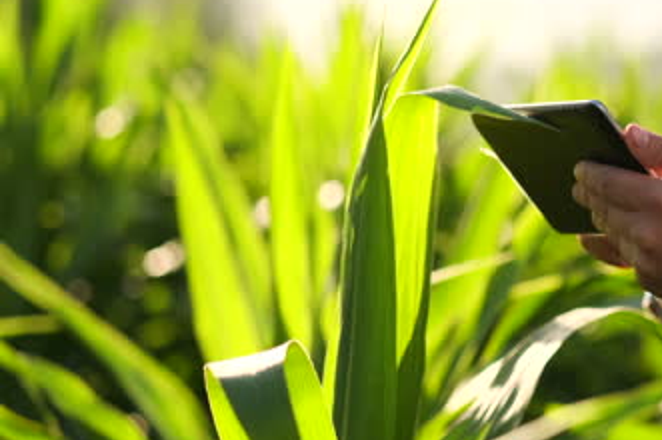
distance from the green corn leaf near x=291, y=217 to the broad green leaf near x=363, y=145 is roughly 0.9 ft
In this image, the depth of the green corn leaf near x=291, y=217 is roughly 5.4 ft.
